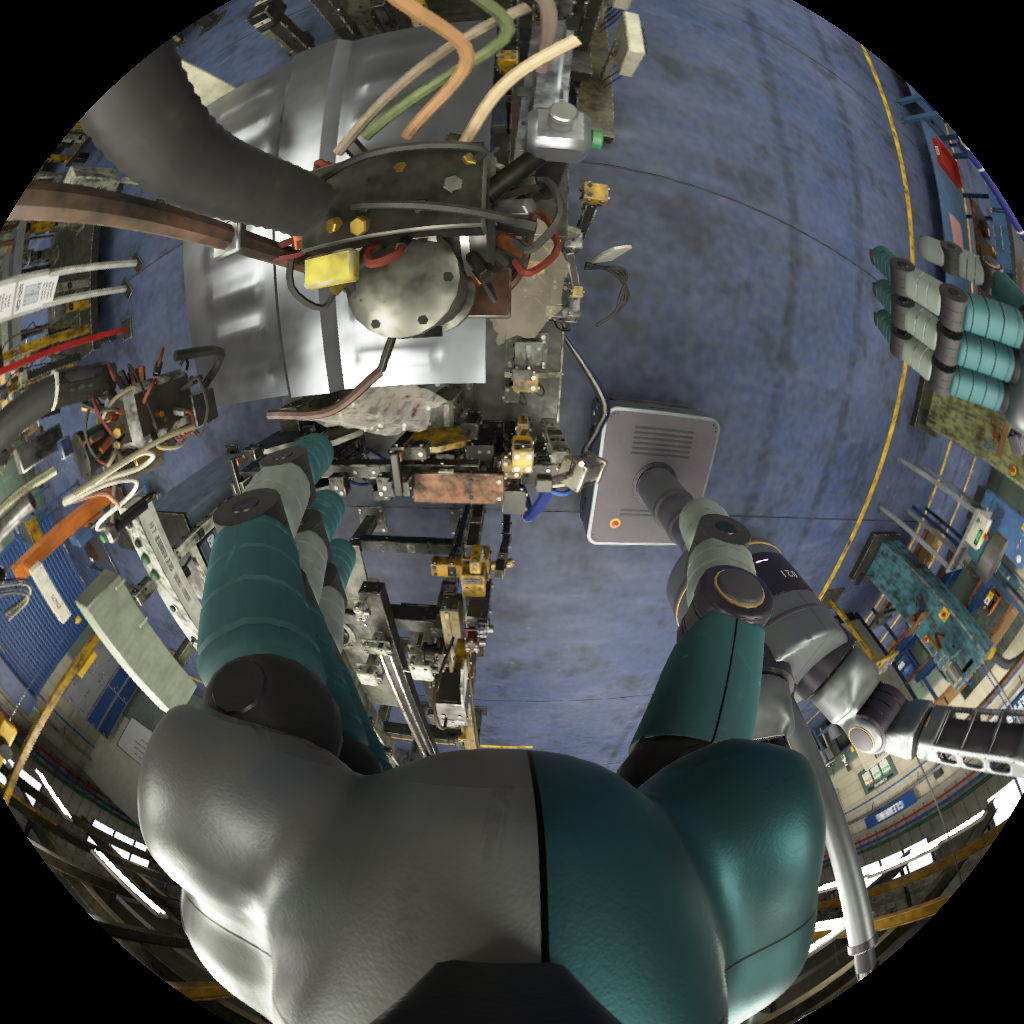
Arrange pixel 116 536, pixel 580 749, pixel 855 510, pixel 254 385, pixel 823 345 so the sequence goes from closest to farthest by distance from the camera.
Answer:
pixel 116 536
pixel 254 385
pixel 823 345
pixel 855 510
pixel 580 749

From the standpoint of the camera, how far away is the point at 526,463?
73.5 centimetres

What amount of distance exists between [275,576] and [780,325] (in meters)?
2.091

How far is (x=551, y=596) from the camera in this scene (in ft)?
6.903

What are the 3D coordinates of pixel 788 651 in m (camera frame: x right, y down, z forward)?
(0.502, 0.254, 0.466)

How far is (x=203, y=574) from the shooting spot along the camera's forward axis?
1.017m

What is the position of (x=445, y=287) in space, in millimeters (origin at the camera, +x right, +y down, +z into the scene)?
(-59, -199, 264)

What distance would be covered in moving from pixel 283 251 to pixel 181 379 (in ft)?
1.862

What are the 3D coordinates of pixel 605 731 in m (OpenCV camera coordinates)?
(0.986, 2.314, 3.125)

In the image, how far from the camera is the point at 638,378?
1.456 metres

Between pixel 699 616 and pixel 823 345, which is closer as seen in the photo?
pixel 699 616

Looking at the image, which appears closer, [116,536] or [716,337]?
[116,536]

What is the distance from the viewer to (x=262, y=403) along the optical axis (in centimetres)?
149.2

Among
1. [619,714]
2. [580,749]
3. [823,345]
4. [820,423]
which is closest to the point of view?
[823,345]

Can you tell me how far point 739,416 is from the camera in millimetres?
1515

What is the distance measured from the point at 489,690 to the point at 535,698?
410mm

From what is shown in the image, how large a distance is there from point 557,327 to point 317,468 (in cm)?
111.2

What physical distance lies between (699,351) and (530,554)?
1.381 meters

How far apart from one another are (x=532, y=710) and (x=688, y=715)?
10.720 feet

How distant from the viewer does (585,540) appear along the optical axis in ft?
6.219

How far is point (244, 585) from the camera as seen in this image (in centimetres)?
6.5

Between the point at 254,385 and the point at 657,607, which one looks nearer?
the point at 254,385

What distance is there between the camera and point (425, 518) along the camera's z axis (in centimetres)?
183.5
